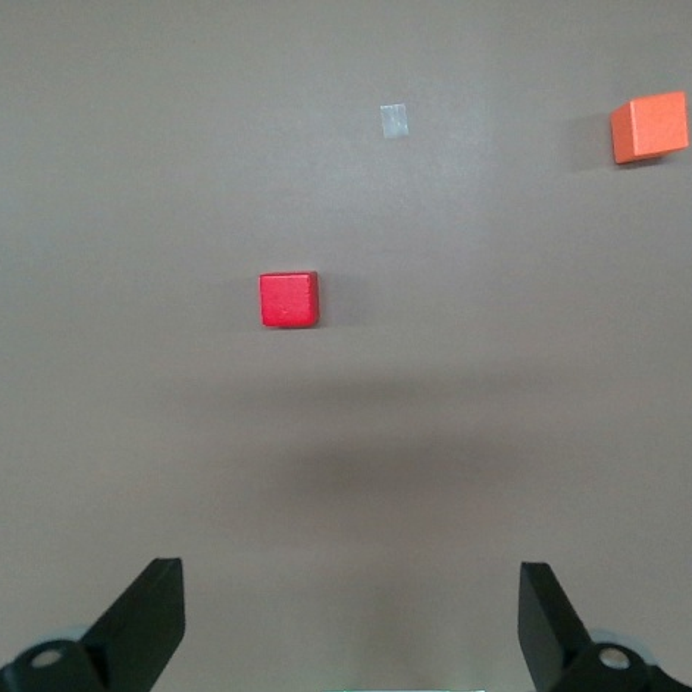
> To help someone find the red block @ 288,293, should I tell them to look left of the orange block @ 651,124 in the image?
Yes
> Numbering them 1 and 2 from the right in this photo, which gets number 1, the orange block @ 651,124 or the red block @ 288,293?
The orange block
